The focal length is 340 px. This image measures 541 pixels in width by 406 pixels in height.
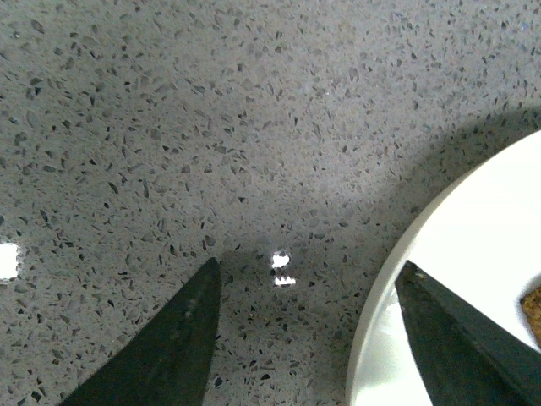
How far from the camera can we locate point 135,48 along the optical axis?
0.306 feet

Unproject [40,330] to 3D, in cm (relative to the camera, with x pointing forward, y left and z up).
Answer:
(9.3, 6.4, -3.4)

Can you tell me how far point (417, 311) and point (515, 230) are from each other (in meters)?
0.057

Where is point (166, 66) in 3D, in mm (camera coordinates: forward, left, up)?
(95, 29, 40)

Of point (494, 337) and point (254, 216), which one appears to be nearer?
point (494, 337)

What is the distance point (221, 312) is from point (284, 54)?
8.0cm

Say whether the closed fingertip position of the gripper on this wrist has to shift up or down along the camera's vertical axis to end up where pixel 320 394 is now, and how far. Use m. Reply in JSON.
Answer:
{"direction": "down", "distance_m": 0.042}

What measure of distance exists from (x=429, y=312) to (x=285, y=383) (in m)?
0.052

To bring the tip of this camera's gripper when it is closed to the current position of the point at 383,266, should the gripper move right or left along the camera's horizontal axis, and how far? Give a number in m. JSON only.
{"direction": "right", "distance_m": 0.026}

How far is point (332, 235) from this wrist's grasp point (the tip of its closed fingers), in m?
0.014

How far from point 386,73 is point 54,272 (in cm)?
11.5

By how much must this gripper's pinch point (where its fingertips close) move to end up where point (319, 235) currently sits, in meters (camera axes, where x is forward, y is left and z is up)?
(0.004, -0.005, 0.010)

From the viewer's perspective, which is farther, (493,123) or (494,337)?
(493,123)

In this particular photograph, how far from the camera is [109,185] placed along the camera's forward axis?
9.4cm

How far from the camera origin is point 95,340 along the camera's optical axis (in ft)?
0.314

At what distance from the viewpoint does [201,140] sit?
0.320 feet

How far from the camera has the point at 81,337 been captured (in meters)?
0.095

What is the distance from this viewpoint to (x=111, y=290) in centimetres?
9.6

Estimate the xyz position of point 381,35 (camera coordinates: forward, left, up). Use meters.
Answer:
(0.106, -0.035, 0.055)

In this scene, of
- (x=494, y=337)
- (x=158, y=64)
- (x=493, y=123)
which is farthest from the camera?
(x=493, y=123)

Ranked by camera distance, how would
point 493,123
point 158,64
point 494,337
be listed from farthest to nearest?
point 493,123, point 158,64, point 494,337

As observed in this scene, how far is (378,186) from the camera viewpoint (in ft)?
0.354

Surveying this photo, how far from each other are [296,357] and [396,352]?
0.032 metres

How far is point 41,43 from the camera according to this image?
8.9 centimetres

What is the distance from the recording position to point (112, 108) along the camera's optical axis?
93mm

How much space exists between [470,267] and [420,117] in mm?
53
